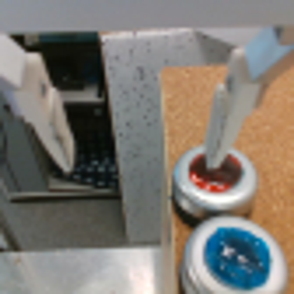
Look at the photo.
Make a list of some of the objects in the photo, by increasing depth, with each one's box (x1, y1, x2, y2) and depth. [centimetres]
- jar with blue gel: [178, 217, 287, 294]; 23.4 cm
- jar with red gel: [189, 154, 242, 192]; 28.6 cm
- black keyboard: [52, 105, 119, 189]; 194.5 cm

